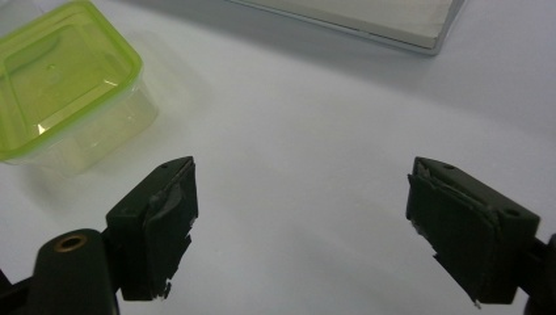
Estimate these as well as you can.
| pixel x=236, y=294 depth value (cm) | 15.6 |
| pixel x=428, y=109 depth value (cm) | 19.5 |
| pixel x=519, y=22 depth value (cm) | 21.9 |
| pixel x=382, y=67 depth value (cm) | 22.1 |
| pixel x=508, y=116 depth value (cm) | 18.3 |
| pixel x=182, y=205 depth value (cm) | 8.3 |
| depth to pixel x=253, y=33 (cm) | 26.8 |
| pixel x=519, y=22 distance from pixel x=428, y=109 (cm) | 11.2 |
